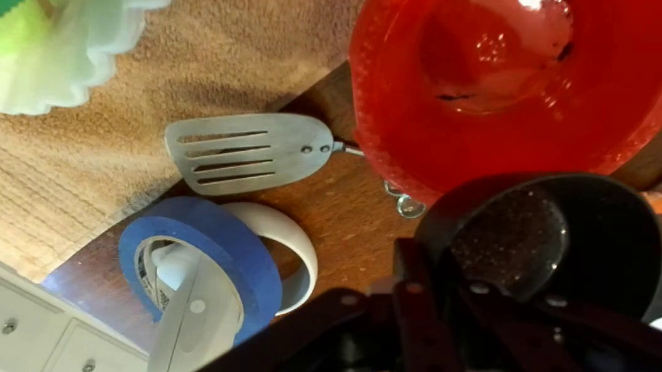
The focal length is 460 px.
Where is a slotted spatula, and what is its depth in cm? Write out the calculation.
Pixel: (249, 153)
Edge pixels: (172, 160), (342, 144)
Size in the image = √((342 − 172)² + (160 − 144)²) = 171 px
True size ≈ 9.4 cm
Distance from the camera = focal length × true size / size in the image = 460 × 9.4 / 171 = 25.3 cm
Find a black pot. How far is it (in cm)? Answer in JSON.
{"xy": [617, 243], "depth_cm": 16.8}
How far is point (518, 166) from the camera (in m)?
0.236
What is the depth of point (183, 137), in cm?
23.5
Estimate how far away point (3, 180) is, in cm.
29.3
